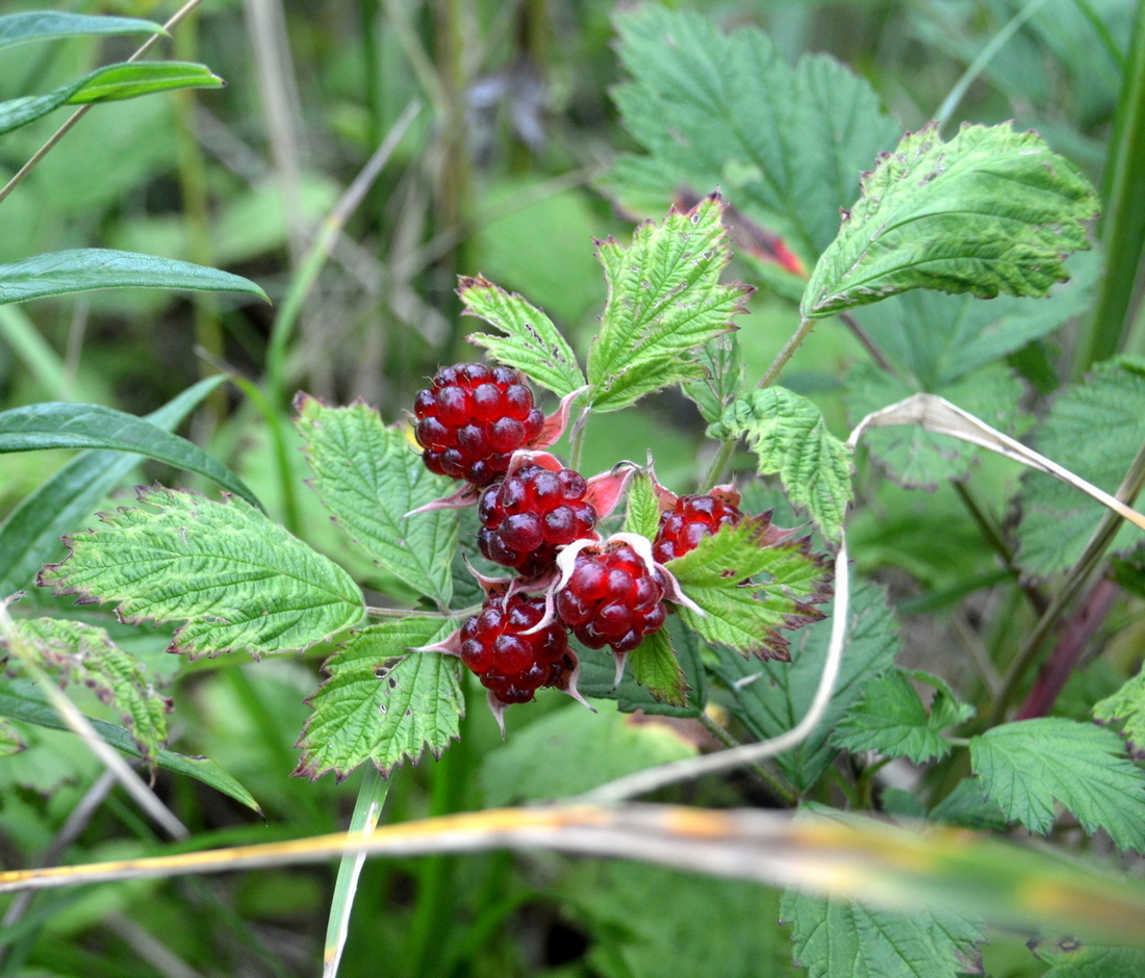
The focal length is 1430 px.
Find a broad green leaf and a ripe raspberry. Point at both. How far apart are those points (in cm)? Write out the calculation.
Broad green leaf: pixel (208, 575), depth ≈ 16.1 cm
Ripe raspberry: pixel (474, 421), depth ≈ 16.1 cm
Offset across the image ≈ 3.5 cm
Depth offset = 16.1 − 16.1 = 0.0 cm
Distance = √(offset across the image² + depth offset²) = √(3.5² + 0.0²) = 3.5 cm
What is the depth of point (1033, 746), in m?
0.175
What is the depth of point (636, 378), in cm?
16.6
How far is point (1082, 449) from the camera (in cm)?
20.3
